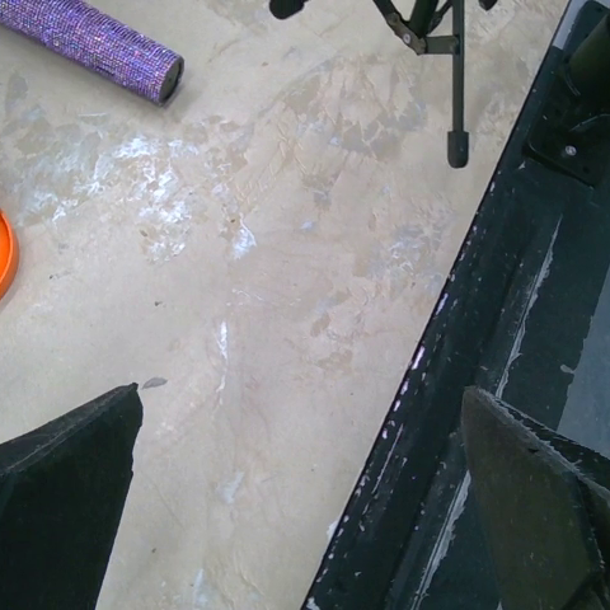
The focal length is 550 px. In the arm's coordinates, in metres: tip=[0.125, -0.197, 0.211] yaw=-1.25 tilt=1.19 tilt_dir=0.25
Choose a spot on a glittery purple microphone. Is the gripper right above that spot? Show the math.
Glittery purple microphone: at (98, 45)
Going straight down, the gripper lands at: (251, 456)
Error right in the image ≈ -0.118 m
Error up in the image ≈ 0.261 m
Image right, in the arm's axes = (cos(yaw), sin(yaw)) = (cos(-1.25), sin(-1.25)) = (0.315, -0.949)
Image up, in the arm's axes = (-sin(yaw), cos(yaw)) = (0.949, 0.315)
Move = error right × image right + error up × image up = -0.118 × (0.315, -0.949) + 0.261 × (0.949, 0.315) = (0.211, 0.194) m
New position = tip + move = (0.125, -0.197) + (0.211, 0.194) = (0.336, -0.003) m
Length of the move = √(0.211² + 0.194²) = 0.287 m
Lined up (within 0.02 m)? 0.287 ≥ 0.02, so no
